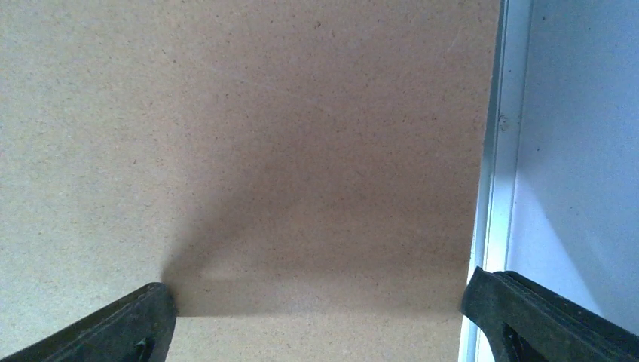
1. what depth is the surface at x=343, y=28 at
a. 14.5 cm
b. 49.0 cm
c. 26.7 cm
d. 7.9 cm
d
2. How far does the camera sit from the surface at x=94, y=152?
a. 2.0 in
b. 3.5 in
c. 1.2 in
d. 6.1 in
b
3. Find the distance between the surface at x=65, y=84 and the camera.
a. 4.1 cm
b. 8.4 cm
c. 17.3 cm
b
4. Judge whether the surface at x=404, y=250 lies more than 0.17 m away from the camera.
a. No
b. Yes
a
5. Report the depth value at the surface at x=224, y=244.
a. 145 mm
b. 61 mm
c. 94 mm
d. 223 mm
c
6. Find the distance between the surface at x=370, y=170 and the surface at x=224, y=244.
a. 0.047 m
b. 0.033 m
a
